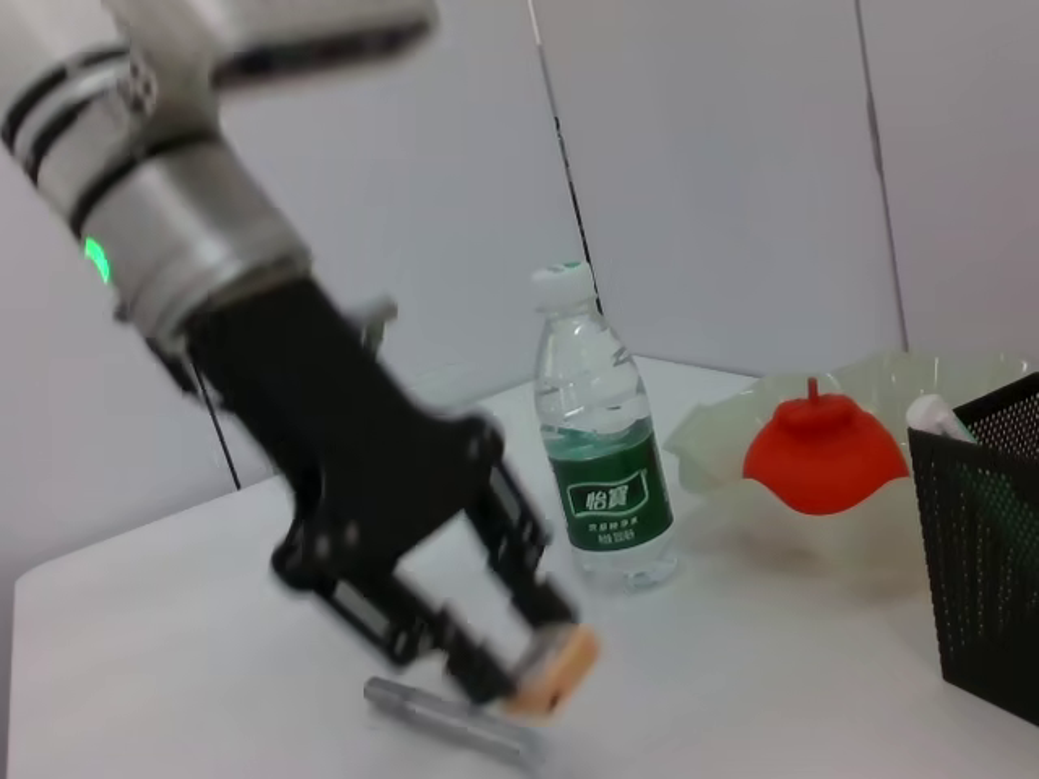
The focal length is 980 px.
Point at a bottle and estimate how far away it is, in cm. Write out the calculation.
Location: (599, 429)
Endpoints: (561, 264), (632, 589)
Size in the image = √((632 − 561)² + (589 − 264)²) = 333 px
True size ≈ 17.9 cm
Distance = focal length × true size / size in the image = 980 × 17.9 / 333 = 52.7 cm
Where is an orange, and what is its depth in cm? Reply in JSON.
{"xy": [827, 460], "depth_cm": 51.6}
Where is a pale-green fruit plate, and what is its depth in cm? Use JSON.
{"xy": [723, 440], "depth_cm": 60.2}
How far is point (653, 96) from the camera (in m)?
0.860
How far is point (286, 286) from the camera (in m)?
0.314
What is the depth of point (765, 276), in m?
0.808
